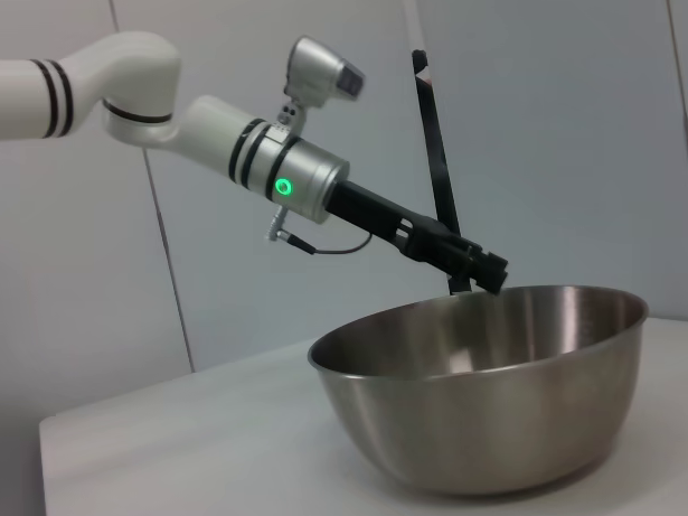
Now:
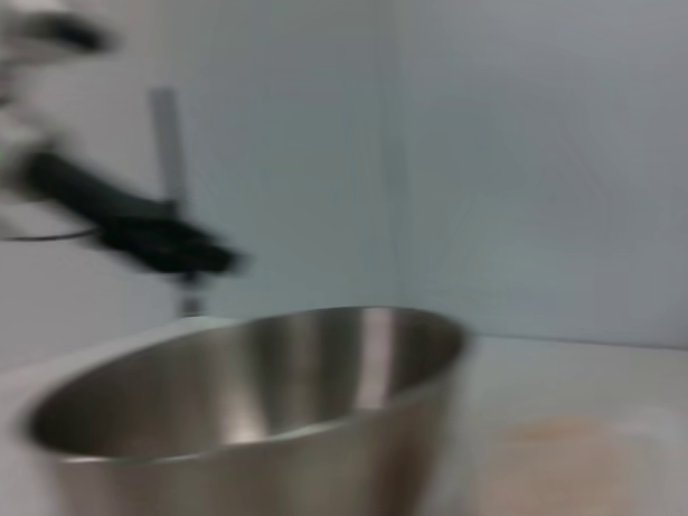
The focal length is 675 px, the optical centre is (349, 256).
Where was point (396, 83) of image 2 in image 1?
[674, 53]
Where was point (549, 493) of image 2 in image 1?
out of view
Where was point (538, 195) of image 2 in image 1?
out of view
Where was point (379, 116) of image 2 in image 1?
[652, 91]
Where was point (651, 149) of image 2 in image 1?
out of view
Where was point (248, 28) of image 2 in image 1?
[504, 10]
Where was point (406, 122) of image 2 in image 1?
[685, 96]
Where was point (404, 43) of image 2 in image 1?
[684, 9]
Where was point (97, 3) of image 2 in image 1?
[357, 3]
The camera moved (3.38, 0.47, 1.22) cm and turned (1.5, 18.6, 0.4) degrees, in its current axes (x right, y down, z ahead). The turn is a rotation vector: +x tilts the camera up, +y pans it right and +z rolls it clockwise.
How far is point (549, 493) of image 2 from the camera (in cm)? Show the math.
Match in image 1: out of view, so can't triangulate
Depth ≈ 37.1 cm
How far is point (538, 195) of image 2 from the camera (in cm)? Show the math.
Match in image 1: out of view, so can't triangulate
Depth ≈ 61.1 cm
